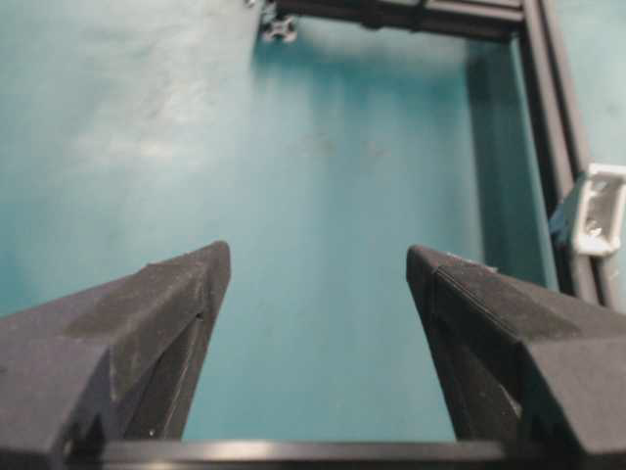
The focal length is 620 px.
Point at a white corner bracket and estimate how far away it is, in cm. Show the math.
Pixel: (585, 222)
Edges: (583, 254), (593, 163)
Size in pixels = √((593 - 583)² + (254 - 163)²) = 92 px
True size ≈ 3.9 cm
Depth = focal length · true size / size in pixels = 620 · 3.9 / 92 = 26.3 cm
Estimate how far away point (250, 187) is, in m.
0.325
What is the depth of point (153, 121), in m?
0.346
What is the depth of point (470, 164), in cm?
34.6
